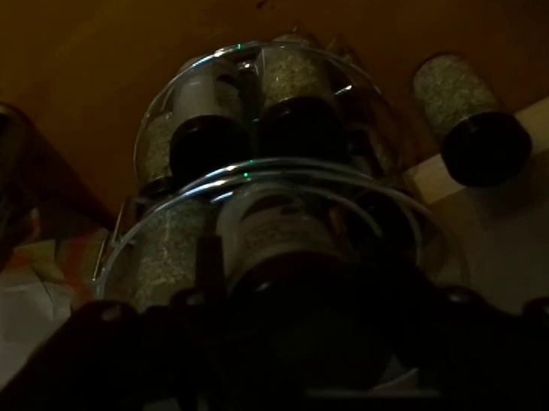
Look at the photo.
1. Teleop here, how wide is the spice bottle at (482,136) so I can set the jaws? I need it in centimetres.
about 3.9 centimetres
